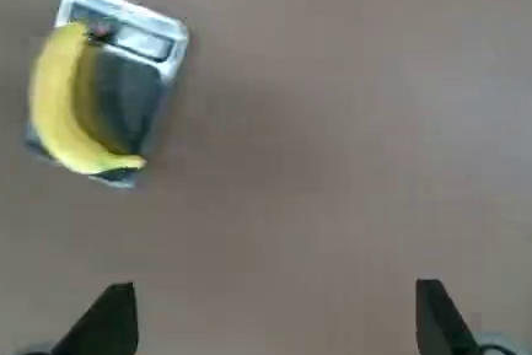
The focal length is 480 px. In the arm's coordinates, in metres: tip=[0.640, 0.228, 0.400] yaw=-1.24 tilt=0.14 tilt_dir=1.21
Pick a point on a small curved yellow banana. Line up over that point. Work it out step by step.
Small curved yellow banana: pixel (68, 143)
Going straight down, the gripper lands at: (337, 156)
Offset right in the image ≈ -0.284 m
Offset up in the image ≈ 0.019 m
Image right, in the arm's axes = (cos(yaw), sin(yaw)) = (cos(-1.24), sin(-1.24)) = (0.325, -0.946)
Image up, in the arm's axes = (-sin(yaw), cos(yaw)) = (0.946, 0.325)
Move = offset right × image right + offset up × image up = -0.284 × (0.325, -0.946) + 0.019 × (0.946, 0.325) = (-0.074, 0.275) m
Goal = tip + move = (0.640, 0.228) + (-0.074, 0.275) = (0.566, 0.503) m
Distance to move = √((-0.074)² + 0.275²) = 0.285 m
Lined up to begin with (within 0.02 m)? 0.285 ≥ 0.02, so no
